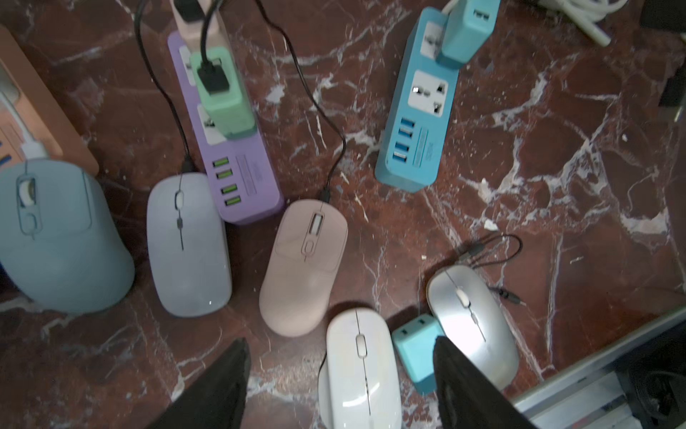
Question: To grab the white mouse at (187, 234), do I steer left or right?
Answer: left

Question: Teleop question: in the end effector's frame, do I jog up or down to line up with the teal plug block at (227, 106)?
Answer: up

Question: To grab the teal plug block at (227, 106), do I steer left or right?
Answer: left

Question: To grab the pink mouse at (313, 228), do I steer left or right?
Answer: left

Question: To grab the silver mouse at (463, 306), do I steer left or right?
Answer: right

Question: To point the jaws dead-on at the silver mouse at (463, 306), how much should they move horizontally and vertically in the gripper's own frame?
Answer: 10.8 cm right; 7.6 cm down

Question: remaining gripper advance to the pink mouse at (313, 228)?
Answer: 11.0 cm

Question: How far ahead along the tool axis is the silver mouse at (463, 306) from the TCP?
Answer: 9.3 cm

